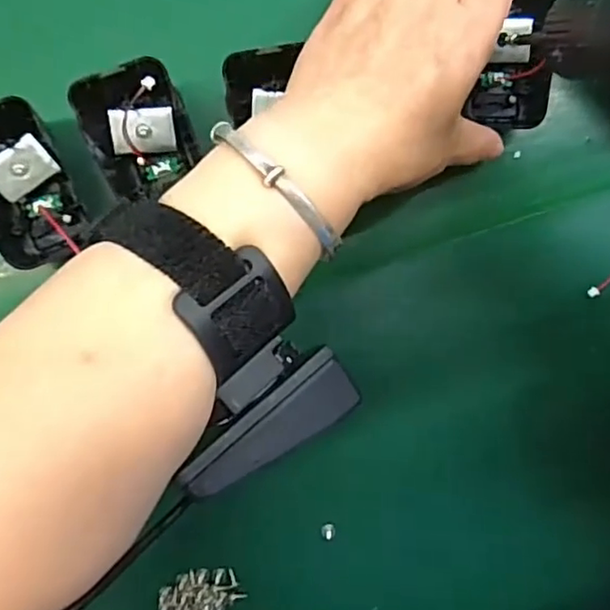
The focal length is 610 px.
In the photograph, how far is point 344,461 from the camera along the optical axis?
32.3cm

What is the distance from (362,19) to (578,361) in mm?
193

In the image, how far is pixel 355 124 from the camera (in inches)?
8.59

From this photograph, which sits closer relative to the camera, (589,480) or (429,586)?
(589,480)

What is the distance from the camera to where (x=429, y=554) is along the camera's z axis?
1.047ft

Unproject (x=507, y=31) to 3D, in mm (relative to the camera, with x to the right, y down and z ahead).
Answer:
(97, -131, 275)

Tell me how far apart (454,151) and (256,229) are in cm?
10.8

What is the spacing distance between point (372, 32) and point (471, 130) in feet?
0.221

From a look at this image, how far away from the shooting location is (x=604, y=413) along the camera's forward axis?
289mm

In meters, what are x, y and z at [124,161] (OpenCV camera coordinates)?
(-0.082, -0.069, 0.293)

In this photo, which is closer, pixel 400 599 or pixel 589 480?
pixel 589 480

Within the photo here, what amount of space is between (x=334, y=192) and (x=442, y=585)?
0.221 meters

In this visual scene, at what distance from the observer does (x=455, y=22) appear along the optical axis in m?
0.225

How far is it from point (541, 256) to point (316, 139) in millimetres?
157

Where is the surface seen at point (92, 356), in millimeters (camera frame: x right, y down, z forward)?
(-58, 13, 178)

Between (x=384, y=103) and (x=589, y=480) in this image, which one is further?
(x=589, y=480)

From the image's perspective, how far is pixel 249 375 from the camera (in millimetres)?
218

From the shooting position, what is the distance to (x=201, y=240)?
194 millimetres

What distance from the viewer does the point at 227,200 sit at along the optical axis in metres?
0.203

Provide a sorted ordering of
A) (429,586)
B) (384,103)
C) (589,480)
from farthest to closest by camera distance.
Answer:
(429,586) → (589,480) → (384,103)

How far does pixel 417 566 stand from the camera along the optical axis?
12.62 inches

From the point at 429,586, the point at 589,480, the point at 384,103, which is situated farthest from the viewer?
the point at 429,586
